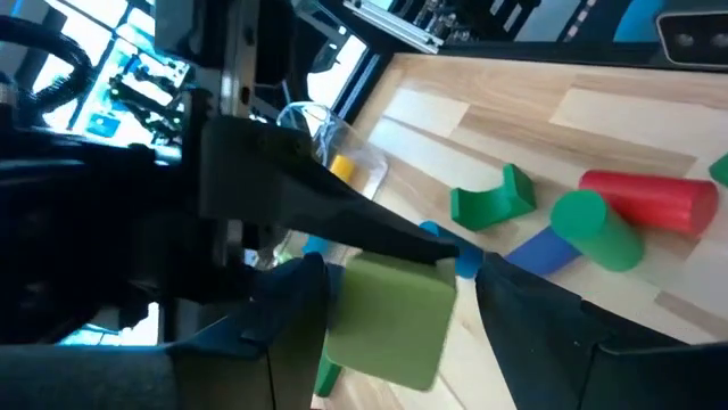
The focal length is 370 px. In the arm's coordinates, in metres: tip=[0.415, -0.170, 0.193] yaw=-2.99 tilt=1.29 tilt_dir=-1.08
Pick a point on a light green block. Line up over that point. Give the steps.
Light green block: pixel (385, 341)
Where the gripper would land: (401, 273)
Error right in the image ≈ -0.006 m
Error up in the image ≈ -0.020 m
Image right, in the arm's axes = (cos(yaw), sin(yaw)) = (cos(-2.99), sin(-2.99)) = (-0.989, -0.151)
Image up, in the arm's axes = (-sin(yaw), cos(yaw)) = (0.151, -0.989)
Move = error right · image right + error up · image up = -0.006 · (-0.989, -0.151) + (-0.020) · (0.151, -0.989) = (0.003, 0.021) m
Goal = tip + move = (0.415, -0.170) + (0.003, 0.021) = (0.418, -0.149) m
Length of the move = √(0.003² + 0.021²) = 0.021 m
Already lined up (within 0.02 m)? 0.021 ≥ 0.02, so no
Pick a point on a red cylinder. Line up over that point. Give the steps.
Red cylinder: pixel (663, 203)
Where the gripper would land: (401, 273)
Error right in the image ≈ 0.061 m
Error up in the image ≈ 0.077 m
Image right, in the arm's axes = (cos(yaw), sin(yaw)) = (cos(-2.99), sin(-2.99)) = (-0.989, -0.151)
Image up, in the arm's axes = (-sin(yaw), cos(yaw)) = (0.151, -0.989)
Move = error right · image right + error up · image up = 0.061 · (-0.989, -0.151) + 0.077 · (0.151, -0.989) = (-0.049, -0.085) m
Goal = tip + move = (0.415, -0.170) + (-0.049, -0.085) = (0.366, -0.255) m
Length of the move = √((-0.049)² + (-0.085)²) = 0.098 m
Already lined up (within 0.02 m)? 0.098 ≥ 0.02, so no
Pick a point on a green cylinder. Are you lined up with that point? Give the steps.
Green cylinder: pixel (587, 222)
Where the gripper would land: (401, 273)
Error right in the image ≈ 0.030 m
Error up in the image ≈ 0.065 m
Image right, in the arm's axes = (cos(yaw), sin(yaw)) = (cos(-2.99), sin(-2.99)) = (-0.989, -0.151)
Image up, in the arm's axes = (-sin(yaw), cos(yaw)) = (0.151, -0.989)
Move = error right · image right + error up · image up = 0.030 · (-0.989, -0.151) + 0.065 · (0.151, -0.989) = (-0.020, -0.069) m
Goal = tip + move = (0.415, -0.170) + (-0.020, -0.069) = (0.395, -0.239) m
Length of the move = √((-0.020)² + (-0.069)²) = 0.072 m
Lined up (within 0.02 m)? 0.072 ≥ 0.02, so no
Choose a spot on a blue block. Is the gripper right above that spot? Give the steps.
Blue block: pixel (547, 252)
Where the gripper would land: (401, 273)
Error right in the image ≈ -0.008 m (as if seen from straight overhead; perspective puts the point's pixel right of the landing spot)
Error up in the image ≈ 0.090 m
Image right, in the arm's axes = (cos(yaw), sin(yaw)) = (cos(-2.99), sin(-2.99)) = (-0.989, -0.151)
Image up, in the arm's axes = (-sin(yaw), cos(yaw)) = (0.151, -0.989)
Move = error right · image right + error up · image up = -0.008 · (-0.989, -0.151) + 0.090 · (0.151, -0.989) = (0.022, -0.088) m
Goal = tip + move = (0.415, -0.170) + (0.022, -0.088) = (0.437, -0.258) m
Length of the move = √(0.022² + (-0.088)²) = 0.091 m
Lined up (within 0.02 m)? 0.091 ≥ 0.02, so no
